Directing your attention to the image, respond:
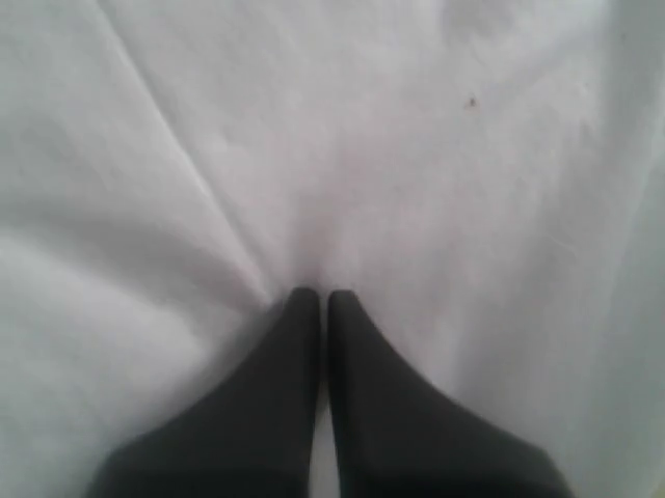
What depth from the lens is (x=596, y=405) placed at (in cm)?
15.8

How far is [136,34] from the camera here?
0.351 feet

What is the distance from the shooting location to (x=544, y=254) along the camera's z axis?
0.482 feet

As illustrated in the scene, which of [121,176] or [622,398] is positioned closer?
[121,176]

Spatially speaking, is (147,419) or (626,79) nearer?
(147,419)

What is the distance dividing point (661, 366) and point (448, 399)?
0.436 ft

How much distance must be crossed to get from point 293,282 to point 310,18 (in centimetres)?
6.3

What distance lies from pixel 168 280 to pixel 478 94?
9.2cm

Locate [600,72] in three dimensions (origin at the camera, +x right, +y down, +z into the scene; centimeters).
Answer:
(7.9, -4.5, 15.1)

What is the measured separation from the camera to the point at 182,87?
11.1 cm

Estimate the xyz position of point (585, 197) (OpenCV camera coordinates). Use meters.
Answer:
(0.075, -0.008, 0.152)

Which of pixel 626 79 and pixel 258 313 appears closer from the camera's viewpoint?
pixel 258 313

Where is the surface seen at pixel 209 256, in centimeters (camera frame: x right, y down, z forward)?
(-2.7, 0.7, 11.3)

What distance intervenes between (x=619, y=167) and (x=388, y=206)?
0.257 feet

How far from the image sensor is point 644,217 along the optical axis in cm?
16.1

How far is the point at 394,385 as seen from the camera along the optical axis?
78 mm

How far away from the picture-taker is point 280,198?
120mm

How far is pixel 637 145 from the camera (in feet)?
0.519

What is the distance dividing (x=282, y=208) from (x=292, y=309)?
0.084 ft

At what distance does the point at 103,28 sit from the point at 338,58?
51 mm

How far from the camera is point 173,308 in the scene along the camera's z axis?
4.38 inches
